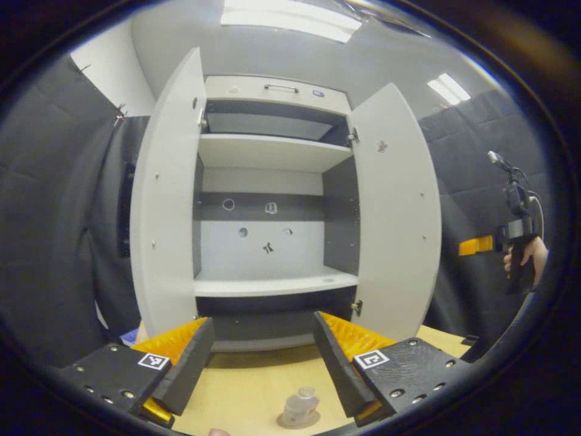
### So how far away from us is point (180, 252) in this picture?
0.315 metres

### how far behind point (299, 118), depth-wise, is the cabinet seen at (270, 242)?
0.130 metres

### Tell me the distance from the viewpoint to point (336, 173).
0.684 metres

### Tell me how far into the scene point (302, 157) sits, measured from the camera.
0.611 metres

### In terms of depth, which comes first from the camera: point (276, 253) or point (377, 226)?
point (377, 226)

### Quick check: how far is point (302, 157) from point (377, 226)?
0.347 metres

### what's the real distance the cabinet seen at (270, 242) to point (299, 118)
0.531 metres

